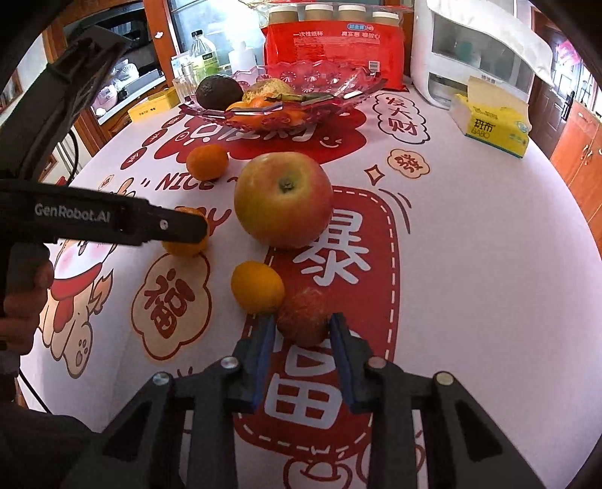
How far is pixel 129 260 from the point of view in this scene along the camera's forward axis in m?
0.18

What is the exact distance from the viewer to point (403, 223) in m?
0.17

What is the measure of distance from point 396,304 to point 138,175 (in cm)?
36.2

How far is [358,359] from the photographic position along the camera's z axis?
7.9 cm

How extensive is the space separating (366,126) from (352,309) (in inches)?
9.78

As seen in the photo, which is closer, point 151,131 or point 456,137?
point 456,137

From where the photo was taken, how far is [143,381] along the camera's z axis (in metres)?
0.12

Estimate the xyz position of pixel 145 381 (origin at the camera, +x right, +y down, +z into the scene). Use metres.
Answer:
(-0.113, 0.088, 0.120)

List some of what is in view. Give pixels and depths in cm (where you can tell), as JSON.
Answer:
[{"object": "small orange", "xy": [258, 287], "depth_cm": 12.6}, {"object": "large apple", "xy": [282, 200], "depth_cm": 13.1}, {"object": "red lychee", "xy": [303, 316], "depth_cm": 11.2}, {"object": "tissue box", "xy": [491, 124]}, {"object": "white appliance", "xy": [478, 49]}]

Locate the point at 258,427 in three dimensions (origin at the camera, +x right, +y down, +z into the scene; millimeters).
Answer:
(-25, 98, 106)

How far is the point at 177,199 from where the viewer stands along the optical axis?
21.5cm

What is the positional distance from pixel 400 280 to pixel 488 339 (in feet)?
0.28

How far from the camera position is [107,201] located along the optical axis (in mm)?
64

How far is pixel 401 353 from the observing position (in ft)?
0.40

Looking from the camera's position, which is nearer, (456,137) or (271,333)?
(271,333)

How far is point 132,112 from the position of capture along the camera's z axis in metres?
0.43

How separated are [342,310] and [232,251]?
0.306 ft

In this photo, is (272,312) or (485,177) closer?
(272,312)
